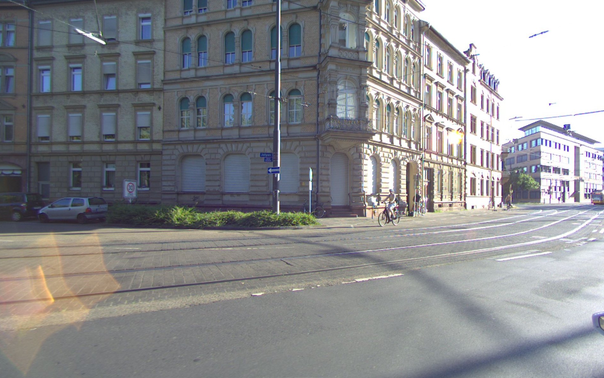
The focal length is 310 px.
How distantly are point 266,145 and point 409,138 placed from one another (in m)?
12.2

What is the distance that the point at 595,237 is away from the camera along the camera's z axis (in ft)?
39.1

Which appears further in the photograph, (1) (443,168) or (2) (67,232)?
(1) (443,168)

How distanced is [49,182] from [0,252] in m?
19.9

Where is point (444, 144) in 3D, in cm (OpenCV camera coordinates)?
(1429, -430, 3119)

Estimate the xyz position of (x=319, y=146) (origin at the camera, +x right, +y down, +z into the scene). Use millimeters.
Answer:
(1132, -2548, 19746)

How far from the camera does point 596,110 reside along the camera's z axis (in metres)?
18.6

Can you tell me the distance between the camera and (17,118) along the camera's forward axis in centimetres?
2426

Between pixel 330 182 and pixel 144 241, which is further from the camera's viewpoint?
pixel 330 182

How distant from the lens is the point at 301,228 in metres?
14.3

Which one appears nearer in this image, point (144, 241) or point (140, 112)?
point (144, 241)

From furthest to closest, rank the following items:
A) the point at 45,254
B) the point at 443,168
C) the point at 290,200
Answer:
the point at 443,168, the point at 290,200, the point at 45,254

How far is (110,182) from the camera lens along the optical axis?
24.2 meters

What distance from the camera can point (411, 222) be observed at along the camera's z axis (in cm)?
1784

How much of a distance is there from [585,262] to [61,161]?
98.8ft

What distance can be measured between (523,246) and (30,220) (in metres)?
24.5

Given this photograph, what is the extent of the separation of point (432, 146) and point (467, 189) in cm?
997

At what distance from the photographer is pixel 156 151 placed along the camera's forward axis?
22702 millimetres

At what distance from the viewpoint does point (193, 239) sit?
10.6 m

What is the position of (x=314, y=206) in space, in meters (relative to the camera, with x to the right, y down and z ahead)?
(0.76, 1.02, 19.37)

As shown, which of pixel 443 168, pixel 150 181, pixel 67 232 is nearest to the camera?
pixel 67 232

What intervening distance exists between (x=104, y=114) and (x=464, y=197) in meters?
35.4

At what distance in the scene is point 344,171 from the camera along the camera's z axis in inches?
815
